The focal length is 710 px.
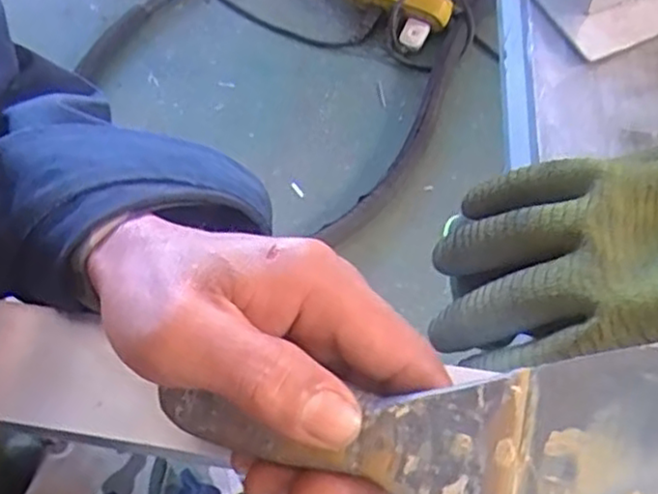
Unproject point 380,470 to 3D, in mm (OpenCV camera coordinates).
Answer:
(16, 68, 217)

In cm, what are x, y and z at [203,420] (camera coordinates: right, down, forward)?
(-4.4, 6.0, 24.9)

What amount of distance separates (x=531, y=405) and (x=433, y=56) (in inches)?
29.50

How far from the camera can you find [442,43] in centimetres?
90.0

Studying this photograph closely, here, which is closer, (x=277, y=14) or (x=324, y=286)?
(x=324, y=286)

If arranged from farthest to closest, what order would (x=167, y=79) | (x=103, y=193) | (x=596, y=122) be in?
(x=167, y=79) > (x=596, y=122) > (x=103, y=193)

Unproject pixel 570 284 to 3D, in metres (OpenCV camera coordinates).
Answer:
(0.098, 0.015, 0.284)

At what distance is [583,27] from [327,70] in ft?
1.84

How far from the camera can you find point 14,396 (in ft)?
0.96

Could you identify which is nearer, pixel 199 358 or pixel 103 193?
pixel 199 358

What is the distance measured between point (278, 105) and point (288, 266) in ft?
2.33

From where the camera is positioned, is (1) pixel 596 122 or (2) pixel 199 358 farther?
(1) pixel 596 122

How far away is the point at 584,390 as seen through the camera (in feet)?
0.64

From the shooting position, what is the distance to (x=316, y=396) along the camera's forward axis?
0.703 ft

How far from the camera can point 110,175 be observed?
0.934 feet

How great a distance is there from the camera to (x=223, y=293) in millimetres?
225

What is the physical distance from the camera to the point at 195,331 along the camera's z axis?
21.4 cm

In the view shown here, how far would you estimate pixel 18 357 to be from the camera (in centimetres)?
30.1

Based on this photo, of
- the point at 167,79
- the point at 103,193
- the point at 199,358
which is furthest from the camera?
the point at 167,79

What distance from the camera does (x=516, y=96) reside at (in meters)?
0.44

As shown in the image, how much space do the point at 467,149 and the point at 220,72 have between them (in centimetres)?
35.6

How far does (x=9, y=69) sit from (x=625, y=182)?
11.25 inches

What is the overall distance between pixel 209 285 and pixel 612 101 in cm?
24.7
